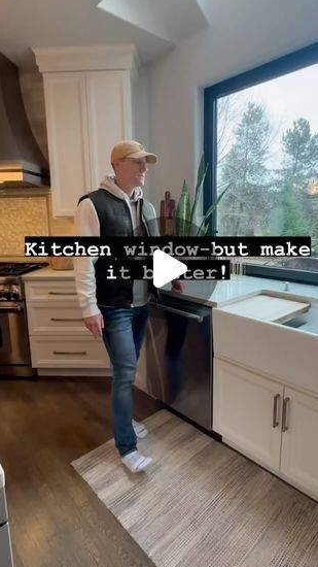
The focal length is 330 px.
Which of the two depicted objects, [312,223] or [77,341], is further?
[77,341]

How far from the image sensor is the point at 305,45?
1.67 metres

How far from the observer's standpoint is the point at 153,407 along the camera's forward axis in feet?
6.95

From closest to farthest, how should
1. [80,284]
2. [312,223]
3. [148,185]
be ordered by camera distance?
[80,284]
[312,223]
[148,185]

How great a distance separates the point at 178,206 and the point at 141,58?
3.68 ft

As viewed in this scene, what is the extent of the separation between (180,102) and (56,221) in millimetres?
1365

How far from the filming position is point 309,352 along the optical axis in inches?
49.0

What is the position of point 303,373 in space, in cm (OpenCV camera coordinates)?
(56, 35, 128)

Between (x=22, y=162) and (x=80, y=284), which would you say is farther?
(x=22, y=162)

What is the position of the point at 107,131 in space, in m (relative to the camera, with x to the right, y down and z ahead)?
(-0.35, -1.05, 2.24)

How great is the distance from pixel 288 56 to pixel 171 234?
1.24 meters

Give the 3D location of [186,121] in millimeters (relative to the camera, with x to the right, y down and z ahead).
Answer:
(195, -1140, 2270)

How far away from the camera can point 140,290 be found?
5.23ft

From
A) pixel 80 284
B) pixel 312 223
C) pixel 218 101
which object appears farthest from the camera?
pixel 218 101

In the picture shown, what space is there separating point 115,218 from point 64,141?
1.19m

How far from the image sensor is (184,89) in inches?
88.1

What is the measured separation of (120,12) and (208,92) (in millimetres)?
711

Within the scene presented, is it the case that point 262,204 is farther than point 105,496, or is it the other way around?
point 262,204

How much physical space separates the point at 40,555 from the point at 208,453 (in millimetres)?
827

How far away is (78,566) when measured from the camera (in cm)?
121

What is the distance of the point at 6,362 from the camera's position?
2485mm

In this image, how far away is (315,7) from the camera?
1563mm

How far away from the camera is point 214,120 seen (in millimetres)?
2234
